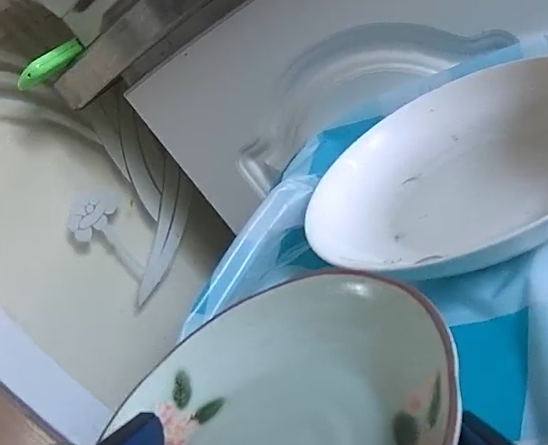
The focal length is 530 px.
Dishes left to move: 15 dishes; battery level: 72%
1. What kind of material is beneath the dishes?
Blue and white plastic sheeting
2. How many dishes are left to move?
There are 15 dishes left to move.
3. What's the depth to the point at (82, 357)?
Somewhere near 0.477 meters.
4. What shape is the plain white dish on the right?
Oval, with raised sides
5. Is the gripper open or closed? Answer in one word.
Open
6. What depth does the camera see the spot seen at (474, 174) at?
About 0.259 meters.
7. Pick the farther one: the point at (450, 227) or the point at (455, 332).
The point at (450, 227) is farther.
